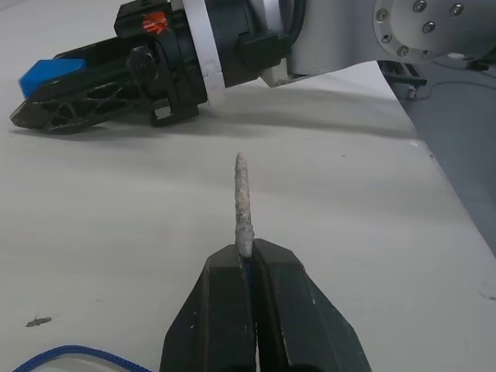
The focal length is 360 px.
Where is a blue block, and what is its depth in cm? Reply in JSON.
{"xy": [46, 69], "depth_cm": 19.4}
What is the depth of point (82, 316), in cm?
12.0
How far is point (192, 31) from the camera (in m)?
0.171
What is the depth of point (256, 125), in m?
0.220
